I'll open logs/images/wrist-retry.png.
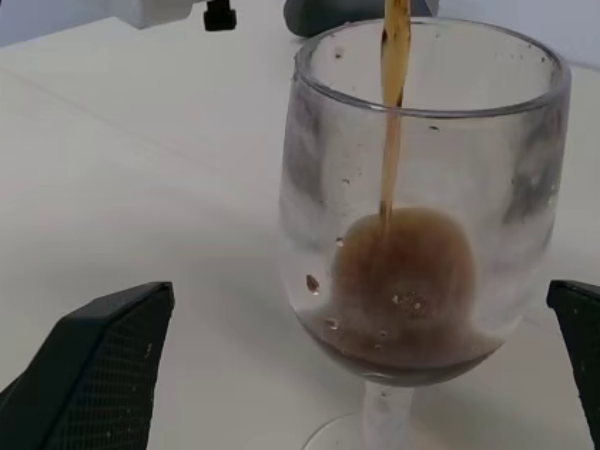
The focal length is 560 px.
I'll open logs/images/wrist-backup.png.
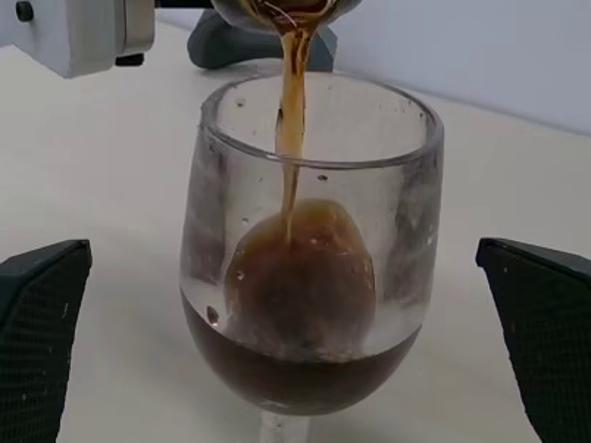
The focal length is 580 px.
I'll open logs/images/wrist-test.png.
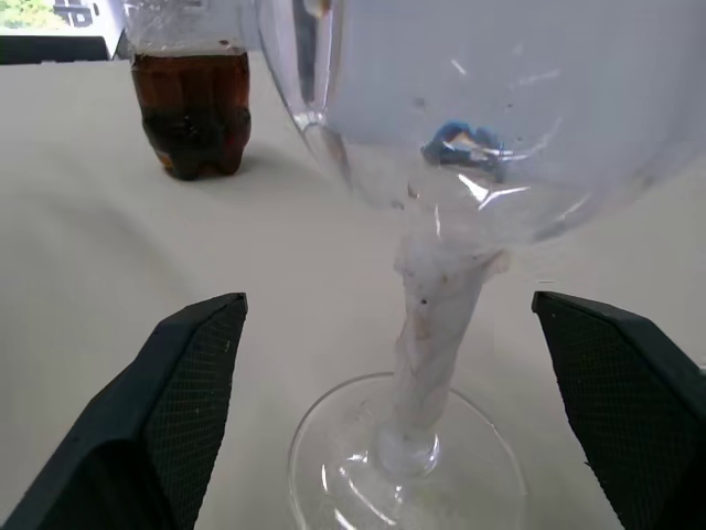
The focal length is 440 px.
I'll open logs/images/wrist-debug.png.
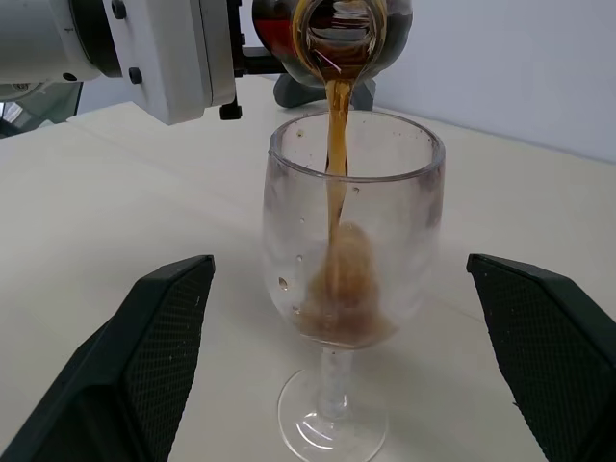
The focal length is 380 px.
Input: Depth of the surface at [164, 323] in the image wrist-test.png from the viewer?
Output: From the lens, the surface at [164, 323] in the image wrist-test.png is about 76 mm away.
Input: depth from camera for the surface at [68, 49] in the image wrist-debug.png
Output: The estimated depth of the surface at [68, 49] in the image wrist-debug.png from the camera is 155 mm.
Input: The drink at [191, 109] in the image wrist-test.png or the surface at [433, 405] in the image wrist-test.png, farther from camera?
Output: Of the drink at [191, 109] in the image wrist-test.png and the surface at [433, 405] in the image wrist-test.png, the more distant from the viewpoint is the drink at [191, 109] in the image wrist-test.png.
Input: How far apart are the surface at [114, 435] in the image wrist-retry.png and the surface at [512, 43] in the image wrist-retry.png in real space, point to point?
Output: As the crow flies, the surface at [114, 435] in the image wrist-retry.png to the surface at [512, 43] in the image wrist-retry.png is 133 mm.
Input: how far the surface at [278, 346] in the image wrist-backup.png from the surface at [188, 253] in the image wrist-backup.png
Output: From the surface at [278, 346] in the image wrist-backup.png to the surface at [188, 253] in the image wrist-backup.png it is 36 mm.
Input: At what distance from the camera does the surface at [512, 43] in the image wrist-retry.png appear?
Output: From the lens, the surface at [512, 43] in the image wrist-retry.png is about 148 mm away.
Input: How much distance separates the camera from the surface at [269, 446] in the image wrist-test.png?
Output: In camera coordinates, the surface at [269, 446] in the image wrist-test.png has a depth of 121 mm.
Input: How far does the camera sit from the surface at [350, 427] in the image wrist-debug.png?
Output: In camera coordinates, the surface at [350, 427] in the image wrist-debug.png has a depth of 215 mm.
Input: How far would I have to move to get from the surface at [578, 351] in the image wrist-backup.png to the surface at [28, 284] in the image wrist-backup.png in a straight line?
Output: The Euclidean distance from the surface at [578, 351] in the image wrist-backup.png to the surface at [28, 284] in the image wrist-backup.png measures 73 mm.
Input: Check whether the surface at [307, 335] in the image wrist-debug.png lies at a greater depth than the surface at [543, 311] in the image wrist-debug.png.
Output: yes
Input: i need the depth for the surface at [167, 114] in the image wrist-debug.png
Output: The distance from the camera to the surface at [167, 114] in the image wrist-debug.png is 128 mm.
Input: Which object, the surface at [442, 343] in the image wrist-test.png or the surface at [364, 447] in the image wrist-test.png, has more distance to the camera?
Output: In terms of distance to the camera, between the surface at [442, 343] in the image wrist-test.png and the surface at [364, 447] in the image wrist-test.png the larger belongs to the surface at [364, 447] in the image wrist-test.png.
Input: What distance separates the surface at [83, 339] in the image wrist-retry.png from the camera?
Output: Seen from the camera, the surface at [83, 339] in the image wrist-retry.png lies at a depth of 71 mm.
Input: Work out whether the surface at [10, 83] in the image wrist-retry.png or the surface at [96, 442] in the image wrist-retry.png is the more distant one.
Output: Of the surface at [10, 83] in the image wrist-retry.png and the surface at [96, 442] in the image wrist-retry.png, the one sitting further away is the surface at [10, 83] in the image wrist-retry.png.
